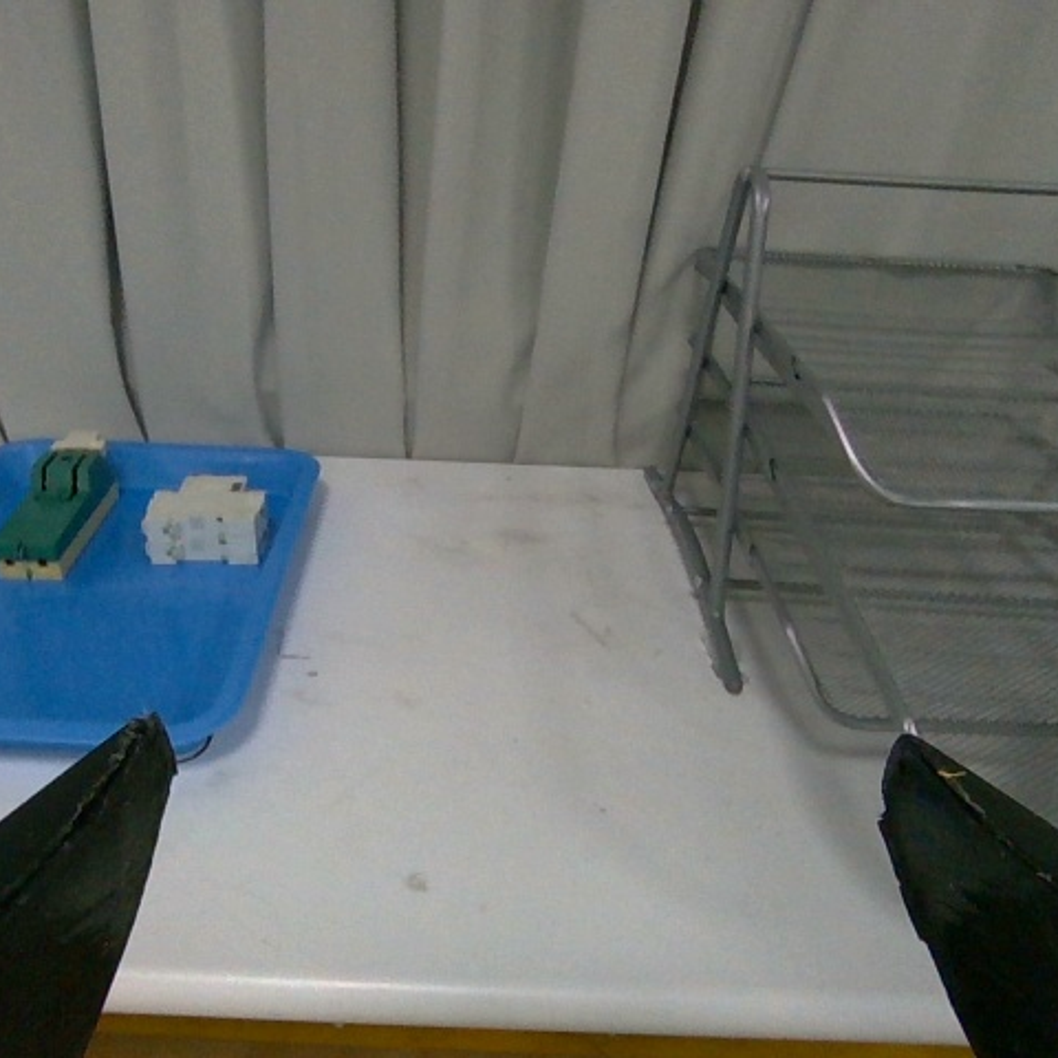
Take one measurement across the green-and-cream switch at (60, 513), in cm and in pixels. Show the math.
True span ≈ 5.3 cm
Endpoints: (27, 494), (94, 532)
Span in pixels = sqrt((94 - 27)^2 + (532 - 494)^2) = 77 px
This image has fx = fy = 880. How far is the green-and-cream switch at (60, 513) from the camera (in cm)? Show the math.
Depth = focal length * true span / span in pixels = 880 * 5.3 / 77 = 60.6 cm
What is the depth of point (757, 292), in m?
0.478
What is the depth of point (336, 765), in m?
0.453
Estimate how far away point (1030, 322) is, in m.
0.649
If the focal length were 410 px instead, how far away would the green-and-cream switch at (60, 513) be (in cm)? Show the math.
Depth = focal length * true span / span in pixels = 410 * 5.3 / 77 = 28.2 cm
